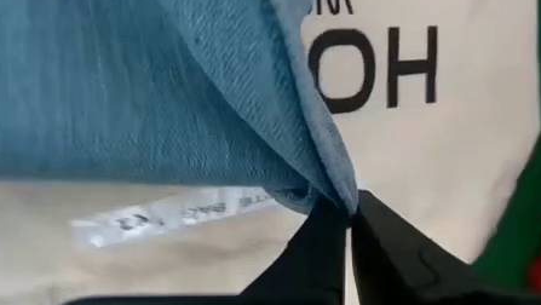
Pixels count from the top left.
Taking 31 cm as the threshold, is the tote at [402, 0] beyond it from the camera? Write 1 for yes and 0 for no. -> 0
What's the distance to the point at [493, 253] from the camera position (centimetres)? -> 19.8 cm from the camera.
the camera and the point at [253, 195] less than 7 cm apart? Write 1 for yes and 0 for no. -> 0
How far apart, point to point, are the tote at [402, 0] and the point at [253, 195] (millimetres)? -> It comes to 92 mm.
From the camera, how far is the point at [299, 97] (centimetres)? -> 11.9 cm, roughly.
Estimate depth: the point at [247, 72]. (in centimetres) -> The camera is 11.9 cm from the point at [247, 72].
